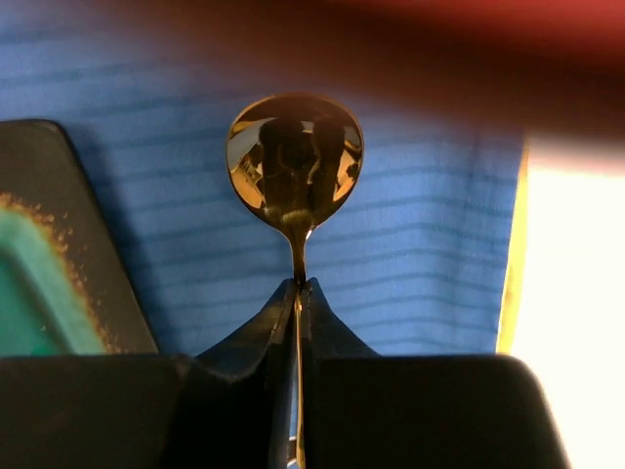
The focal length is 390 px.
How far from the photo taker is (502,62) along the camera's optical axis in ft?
0.414

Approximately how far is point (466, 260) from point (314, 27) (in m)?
0.102

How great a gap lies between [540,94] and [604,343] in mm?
139

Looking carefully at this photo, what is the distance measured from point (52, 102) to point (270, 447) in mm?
121

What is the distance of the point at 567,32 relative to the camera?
0.124 meters

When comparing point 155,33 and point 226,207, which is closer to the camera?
point 155,33

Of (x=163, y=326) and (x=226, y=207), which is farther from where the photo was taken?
(x=163, y=326)

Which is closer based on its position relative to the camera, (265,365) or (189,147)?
(265,365)

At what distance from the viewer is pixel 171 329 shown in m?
0.165

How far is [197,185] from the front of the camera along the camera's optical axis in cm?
13.8

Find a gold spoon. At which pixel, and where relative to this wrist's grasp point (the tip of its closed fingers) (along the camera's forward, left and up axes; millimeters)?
(294,156), offset (-35, 1, 43)

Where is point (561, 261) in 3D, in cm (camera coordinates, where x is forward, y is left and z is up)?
(16.8, -10.8, -1.1)

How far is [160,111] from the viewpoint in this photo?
12.6cm

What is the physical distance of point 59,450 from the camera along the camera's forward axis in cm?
2.9

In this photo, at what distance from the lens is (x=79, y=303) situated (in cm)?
14.2

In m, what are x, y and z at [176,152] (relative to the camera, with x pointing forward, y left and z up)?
(0.132, 0.047, 0.029)

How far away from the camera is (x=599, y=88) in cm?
13.3

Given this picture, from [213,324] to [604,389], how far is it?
213mm
